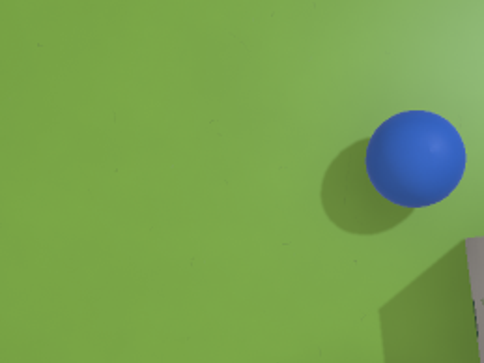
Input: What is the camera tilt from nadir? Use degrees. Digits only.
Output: 9
